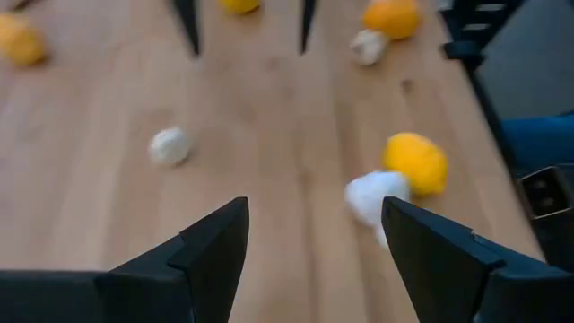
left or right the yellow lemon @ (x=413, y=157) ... right
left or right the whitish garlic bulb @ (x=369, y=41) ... right
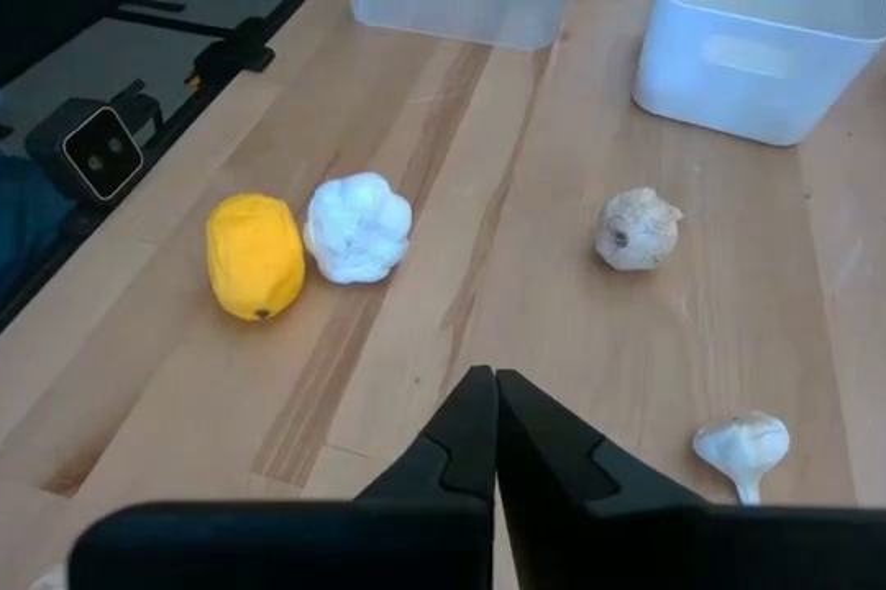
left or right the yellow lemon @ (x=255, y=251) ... left
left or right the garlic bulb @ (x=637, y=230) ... right
